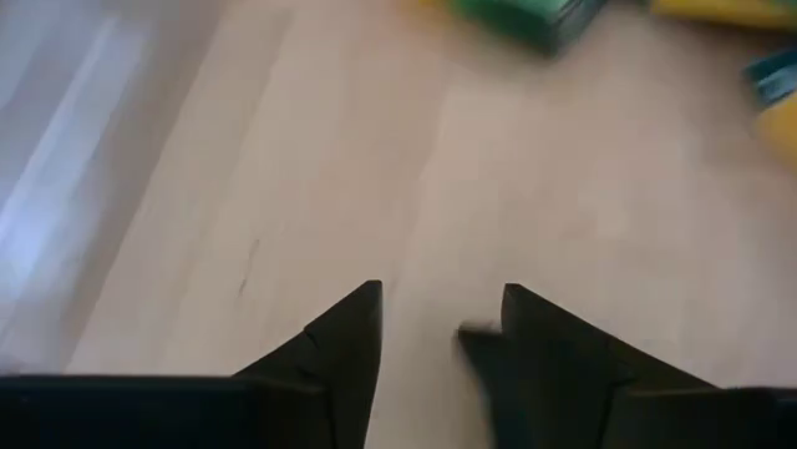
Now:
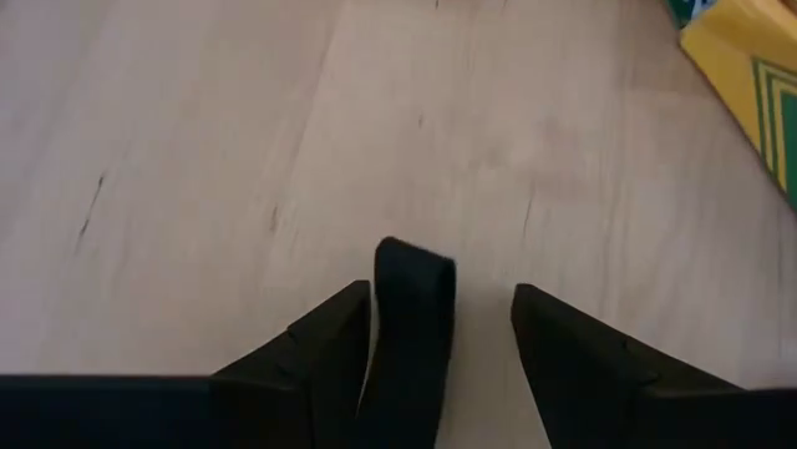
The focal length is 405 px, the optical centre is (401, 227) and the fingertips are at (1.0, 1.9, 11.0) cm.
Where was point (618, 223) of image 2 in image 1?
[702, 288]
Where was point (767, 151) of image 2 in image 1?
out of view
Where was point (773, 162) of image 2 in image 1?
out of view
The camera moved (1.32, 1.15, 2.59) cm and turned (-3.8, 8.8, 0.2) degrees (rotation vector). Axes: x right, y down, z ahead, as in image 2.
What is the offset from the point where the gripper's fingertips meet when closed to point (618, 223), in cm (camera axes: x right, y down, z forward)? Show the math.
In image 1: (702, 288)
Lens distortion: small
Corrected for the turn = (702, 288) rotated by (3.8, -8.8, -0.2) degrees = (613, 256)
Shift in y = 256 − 223 = 33 px
Pixels from centre = 256 − 227 = 29 px
Depth = (focal length × move down − pixels from centre × move ahead) ÷ shift = (405 × 1.15 − 29 × 2.59) ÷ 33 = (465.75 − 75.11) ÷ 33 = 390.64 ÷ 33 = 11.8 cm
Right of the camera = (x − centre x) × depth ÷ focal length = (618 − 401) × 11.8 ÷ 405 = 6.3 cm
Down from the camera = (y − centre y) × depth ÷ focal length = (223 − 227) × 11.8 ÷ 405 = -0.1 cm
From the fingertips = (right, down, depth) − fingertips = (6.3, -0.1, 11.8) − (1.0, 1.9, 11.0) = (5.3, -2.0, 0.8) cm
Between the fingers? no
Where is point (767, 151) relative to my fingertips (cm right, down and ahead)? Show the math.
In image 1: out of view, so can't triangulate
Estimated depth ≈ 10.7 cm
Right of the camera = (x − centre x) × depth ÷ focal length = (767 − 401) × 10.7 ÷ 405 = 9.7 cm
Down from the camera = (y − centre y) × depth ÷ focal length = (151 − 227) × 10.7 ÷ 405 = -2.0 cm
From the fingertips = (right, down, depth) − fingertips = (9.7, -2.0, 10.7) − (1.0, 1.9, 11.0) = (8.7, -3.9, -0.3) cm
Between the fingers? no
